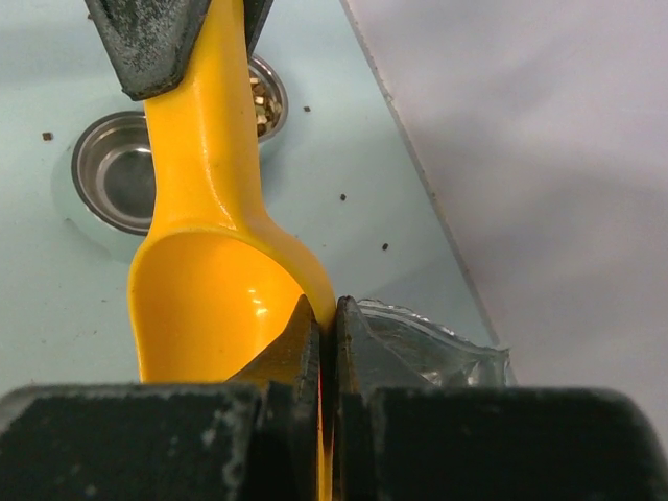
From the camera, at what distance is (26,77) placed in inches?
18.35

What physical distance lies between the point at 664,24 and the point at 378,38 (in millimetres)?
398

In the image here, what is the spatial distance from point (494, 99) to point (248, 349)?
22.47 inches

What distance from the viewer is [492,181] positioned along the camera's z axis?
2.118 ft

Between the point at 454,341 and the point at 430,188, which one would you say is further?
the point at 430,188

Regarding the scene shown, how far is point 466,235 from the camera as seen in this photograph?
707mm

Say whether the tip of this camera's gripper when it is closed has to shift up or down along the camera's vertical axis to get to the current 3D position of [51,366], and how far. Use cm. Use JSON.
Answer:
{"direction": "down", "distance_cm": 9.0}

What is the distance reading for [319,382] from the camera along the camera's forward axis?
81 mm

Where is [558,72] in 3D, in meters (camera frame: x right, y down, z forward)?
(0.268, -0.212, 0.534)

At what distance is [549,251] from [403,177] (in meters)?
0.23

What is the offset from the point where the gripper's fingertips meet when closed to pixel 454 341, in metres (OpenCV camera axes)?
(0.084, 0.044, 0.156)

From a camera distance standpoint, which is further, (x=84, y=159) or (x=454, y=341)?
(x=84, y=159)

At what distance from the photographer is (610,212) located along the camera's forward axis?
21.12 inches

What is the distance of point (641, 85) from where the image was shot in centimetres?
47.6

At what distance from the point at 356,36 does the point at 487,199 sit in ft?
1.13

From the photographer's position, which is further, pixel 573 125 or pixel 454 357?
pixel 573 125

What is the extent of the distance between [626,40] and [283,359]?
0.56 metres

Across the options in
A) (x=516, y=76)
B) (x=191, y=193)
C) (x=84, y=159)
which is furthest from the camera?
(x=516, y=76)

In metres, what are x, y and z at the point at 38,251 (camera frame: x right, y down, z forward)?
(-0.288, 0.001, 0.431)

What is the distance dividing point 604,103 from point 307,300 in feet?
1.71

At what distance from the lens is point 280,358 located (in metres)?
0.09

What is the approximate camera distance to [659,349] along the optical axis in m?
0.54

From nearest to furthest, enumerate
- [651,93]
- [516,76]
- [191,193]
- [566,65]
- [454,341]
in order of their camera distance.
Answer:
[191,193] < [454,341] < [651,93] < [566,65] < [516,76]

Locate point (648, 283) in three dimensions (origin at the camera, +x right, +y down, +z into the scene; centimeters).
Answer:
(37.1, 3.9, 52.8)

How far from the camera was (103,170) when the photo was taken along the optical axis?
0.46 metres

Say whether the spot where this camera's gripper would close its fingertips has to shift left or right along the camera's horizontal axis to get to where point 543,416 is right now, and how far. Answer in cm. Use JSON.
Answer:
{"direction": "right", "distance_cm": 1.7}

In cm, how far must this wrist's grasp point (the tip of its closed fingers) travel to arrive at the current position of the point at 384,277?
48.7
